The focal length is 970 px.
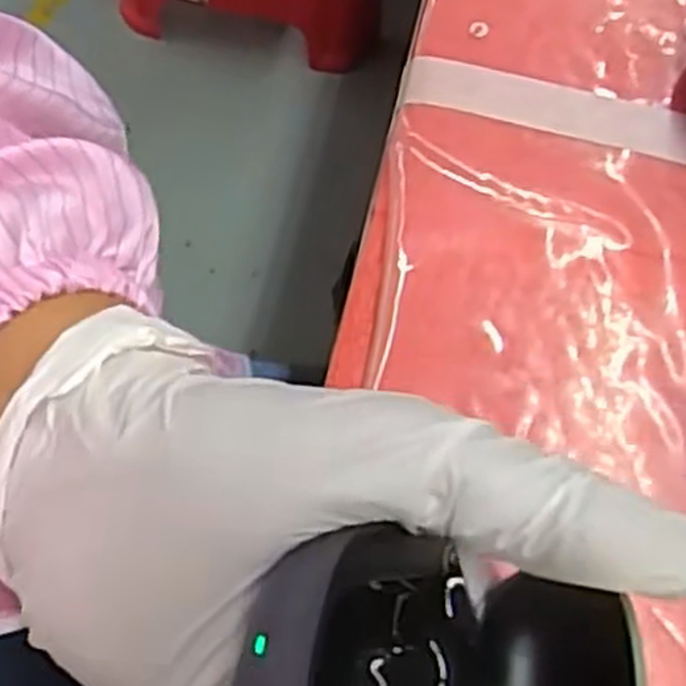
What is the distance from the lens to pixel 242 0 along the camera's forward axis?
1.214 m

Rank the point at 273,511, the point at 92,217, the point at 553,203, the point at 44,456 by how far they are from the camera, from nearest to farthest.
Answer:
1. the point at 273,511
2. the point at 44,456
3. the point at 92,217
4. the point at 553,203

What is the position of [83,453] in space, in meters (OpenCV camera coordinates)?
(-0.046, 0.020, 0.174)

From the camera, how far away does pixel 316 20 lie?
1.219m

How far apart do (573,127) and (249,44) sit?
1041 mm

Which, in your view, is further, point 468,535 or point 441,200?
point 441,200

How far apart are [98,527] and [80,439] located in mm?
16

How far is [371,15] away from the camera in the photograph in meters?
1.197

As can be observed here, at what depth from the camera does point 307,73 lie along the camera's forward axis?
1281 millimetres

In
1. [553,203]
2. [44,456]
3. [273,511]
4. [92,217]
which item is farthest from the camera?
[553,203]

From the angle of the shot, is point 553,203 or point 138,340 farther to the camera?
point 553,203

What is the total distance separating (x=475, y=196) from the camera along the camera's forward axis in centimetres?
30.0

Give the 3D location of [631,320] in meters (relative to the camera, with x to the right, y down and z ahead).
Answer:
(0.083, -0.006, 0.279)

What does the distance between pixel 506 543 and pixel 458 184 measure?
160 millimetres

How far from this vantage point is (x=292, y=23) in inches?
48.59

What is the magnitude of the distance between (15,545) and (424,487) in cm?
8.3

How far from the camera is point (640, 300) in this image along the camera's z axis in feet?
0.923

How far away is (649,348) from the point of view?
276 mm

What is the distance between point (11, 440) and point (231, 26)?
1.167 metres

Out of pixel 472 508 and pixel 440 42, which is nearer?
pixel 472 508

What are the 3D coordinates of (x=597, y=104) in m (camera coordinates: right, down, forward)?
(0.083, -0.078, 0.313)

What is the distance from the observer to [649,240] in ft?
0.946

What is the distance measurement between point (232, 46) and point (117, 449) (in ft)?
3.909
